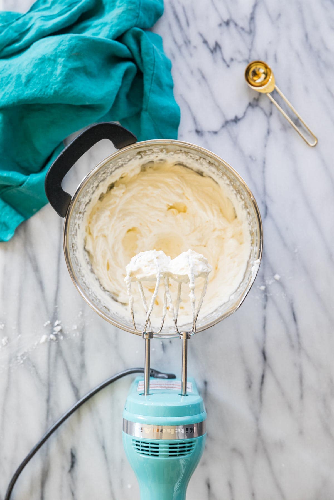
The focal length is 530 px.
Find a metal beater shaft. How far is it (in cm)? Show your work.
Pixel: (184, 361)
Edge pixels: (184, 395), (185, 331)
Size in pixels = sqrt((185 - 184)^2 + (395 - 331)^2) = 64 px
True size: about 6.4 cm
Depth = focal length * true size / size in pixels = 530 * 6.4 / 64 = 53.0 cm
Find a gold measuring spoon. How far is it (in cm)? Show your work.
Pixel: (267, 86)
Edge pixels: (249, 64), (315, 145)
Size in pixels = sqrt((315 - 249)^2 + (145 - 64)^2) = 104 px
True size: about 13.2 cm
Depth = focal length * true size / size in pixels = 530 * 13.2 / 104 = 67.3 cm
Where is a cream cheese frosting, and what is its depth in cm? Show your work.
Pixel: (170, 231)
Edge pixels: (86, 220), (250, 247)
Size in pixels = sqrt((250 - 86)^2 + (247 - 220)^2) = 166 px
True size: about 20.0 cm
Depth = focal length * true size / size in pixels = 530 * 20.0 / 166 = 63.9 cm
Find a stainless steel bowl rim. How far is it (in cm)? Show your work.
Pixel: (129, 149)
Edge pixels: (68, 206), (261, 256)
Size in pixels = sqrt((261 - 68)^2 + (256 - 206)^2) = 199 px
True size: about 21.8 cm
Depth = focal length * true size / size in pixels = 530 * 21.8 / 199 = 58.1 cm
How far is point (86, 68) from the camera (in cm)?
63.2
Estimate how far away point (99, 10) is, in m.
0.66
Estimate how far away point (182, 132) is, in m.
0.67
